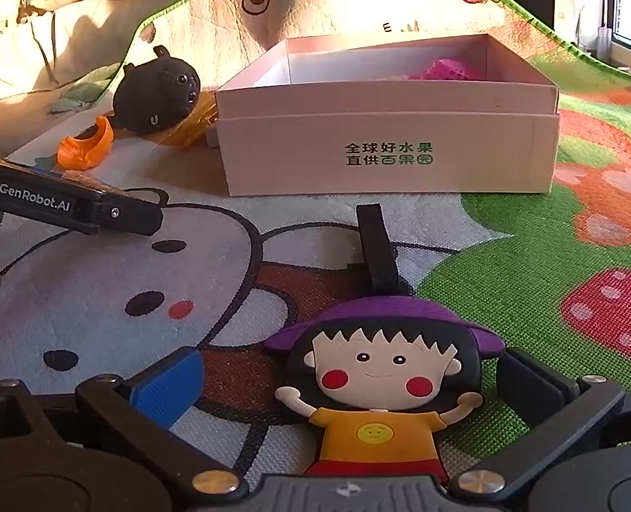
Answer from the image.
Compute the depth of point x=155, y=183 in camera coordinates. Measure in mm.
318
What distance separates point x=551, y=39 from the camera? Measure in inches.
20.9
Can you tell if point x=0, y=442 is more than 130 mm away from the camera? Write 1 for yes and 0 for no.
0
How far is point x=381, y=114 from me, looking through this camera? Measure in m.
0.234
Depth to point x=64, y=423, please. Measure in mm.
81
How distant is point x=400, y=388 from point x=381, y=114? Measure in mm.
151
